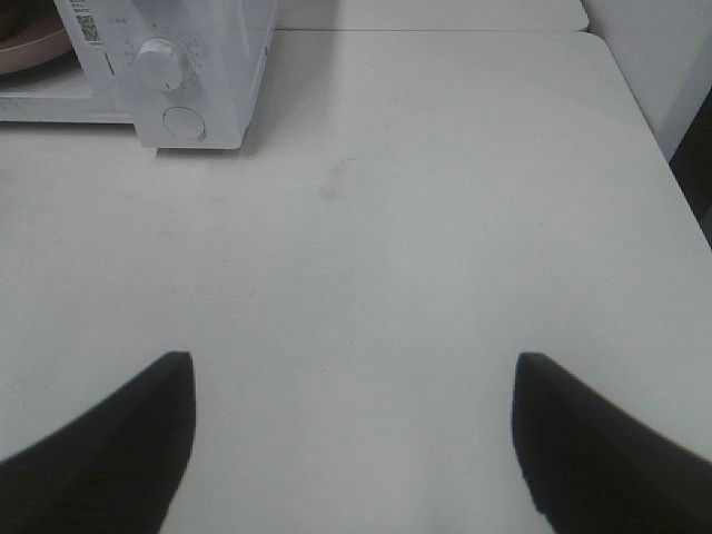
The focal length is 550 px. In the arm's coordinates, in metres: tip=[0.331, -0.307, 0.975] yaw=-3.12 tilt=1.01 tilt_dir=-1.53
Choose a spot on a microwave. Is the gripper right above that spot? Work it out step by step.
Microwave: at (167, 67)
Spot straight below the gripper: below the image
Gap right in the image ≈ -0.144 m
Gap up in the image ≈ 0.326 m
Image right, in the arm's axes = (cos(yaw), sin(yaw)) = (cos(-3.12), sin(-3.12)) = (-1.000, -0.022)
Image up, in the arm's axes = (-sin(yaw), cos(yaw)) = (0.022, -1.000)
Move = gap right · image right + gap up · image up = -0.144 · (-1.000, -0.022) + 0.326 · (0.022, -1.000) = (0.151, -0.323) m
New position = tip + move = (0.331, -0.307) + (0.151, -0.323) = (0.482, -0.630) m
Length of the move = √(0.151² + (-0.323)²) = 0.357 m
Lined up (within 0.02 m)? 0.357 ≥ 0.02, so no
